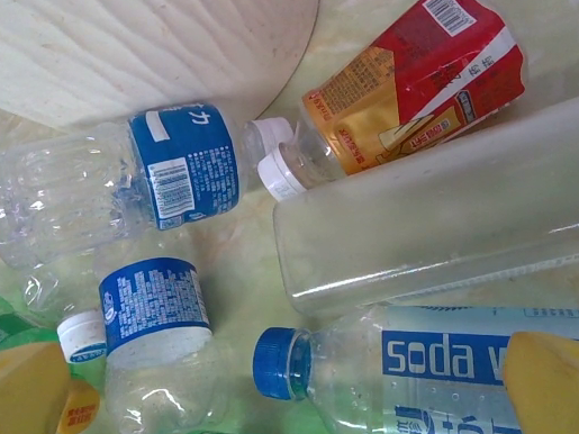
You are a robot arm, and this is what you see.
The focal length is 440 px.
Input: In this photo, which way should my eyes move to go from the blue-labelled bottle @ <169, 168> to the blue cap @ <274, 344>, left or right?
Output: right
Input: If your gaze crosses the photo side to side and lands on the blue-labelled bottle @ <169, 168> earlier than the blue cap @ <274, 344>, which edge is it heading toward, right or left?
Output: right
